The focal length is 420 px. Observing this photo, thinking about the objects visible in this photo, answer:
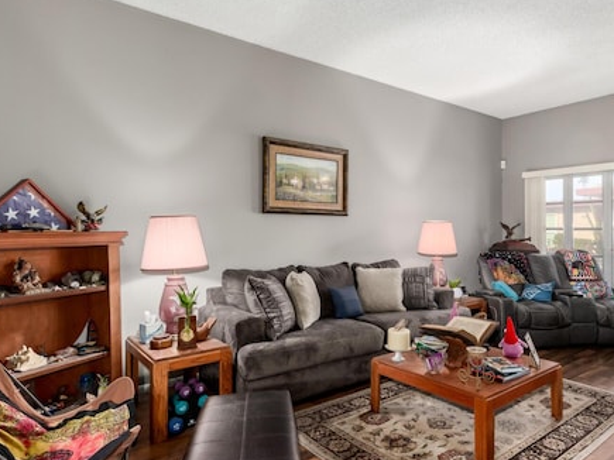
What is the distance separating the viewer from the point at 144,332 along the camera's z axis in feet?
9.64

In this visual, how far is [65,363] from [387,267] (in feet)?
9.20

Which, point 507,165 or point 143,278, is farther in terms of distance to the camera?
point 507,165

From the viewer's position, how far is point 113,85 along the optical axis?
3.17 metres

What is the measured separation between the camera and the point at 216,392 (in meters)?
2.95

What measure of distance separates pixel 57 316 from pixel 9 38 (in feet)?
5.86

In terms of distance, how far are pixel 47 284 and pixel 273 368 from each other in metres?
1.50

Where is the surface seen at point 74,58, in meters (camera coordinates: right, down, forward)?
(-1.58, -1.18, 3.02)

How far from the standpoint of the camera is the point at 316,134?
4.19 meters

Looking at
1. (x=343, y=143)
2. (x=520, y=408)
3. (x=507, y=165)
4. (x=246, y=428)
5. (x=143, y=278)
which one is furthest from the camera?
(x=507, y=165)

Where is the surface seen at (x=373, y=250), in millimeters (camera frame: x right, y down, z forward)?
(753, 226, 4650)

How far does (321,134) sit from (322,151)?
187 millimetres

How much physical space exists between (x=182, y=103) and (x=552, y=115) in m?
4.77

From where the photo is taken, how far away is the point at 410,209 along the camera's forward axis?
4.97 metres

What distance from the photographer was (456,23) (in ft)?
10.5

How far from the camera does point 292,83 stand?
158 inches

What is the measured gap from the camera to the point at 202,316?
3.36 metres

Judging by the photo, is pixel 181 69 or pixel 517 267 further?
pixel 517 267

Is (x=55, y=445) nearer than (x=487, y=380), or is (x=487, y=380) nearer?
(x=55, y=445)

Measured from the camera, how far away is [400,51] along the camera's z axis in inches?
149

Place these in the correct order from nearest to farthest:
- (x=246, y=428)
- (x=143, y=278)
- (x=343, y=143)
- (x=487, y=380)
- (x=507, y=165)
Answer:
(x=246, y=428), (x=487, y=380), (x=143, y=278), (x=343, y=143), (x=507, y=165)

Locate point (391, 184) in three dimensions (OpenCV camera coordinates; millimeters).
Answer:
(994, -534, 4808)

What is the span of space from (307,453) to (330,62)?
3.40 metres
